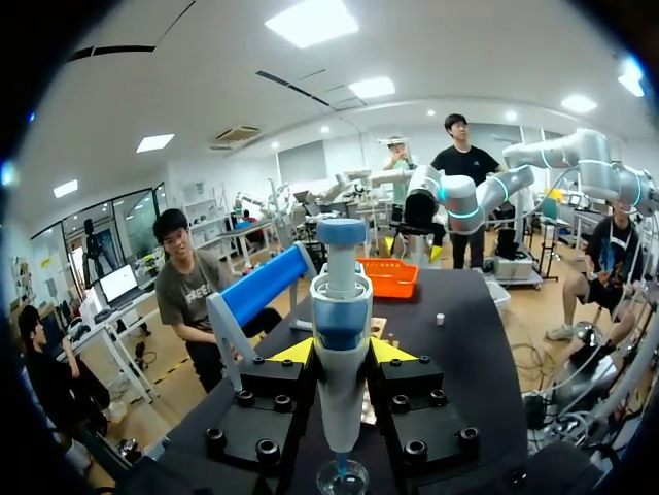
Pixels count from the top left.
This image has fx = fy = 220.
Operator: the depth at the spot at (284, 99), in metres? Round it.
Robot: 2.51 metres
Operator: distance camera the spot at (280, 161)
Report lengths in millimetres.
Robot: 6135 millimetres
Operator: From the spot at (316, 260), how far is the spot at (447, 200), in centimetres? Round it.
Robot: 258 centimetres
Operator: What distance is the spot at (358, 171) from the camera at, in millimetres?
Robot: 1920 millimetres
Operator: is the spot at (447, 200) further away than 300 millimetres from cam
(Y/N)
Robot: Y
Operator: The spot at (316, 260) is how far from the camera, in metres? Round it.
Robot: 3.05 metres
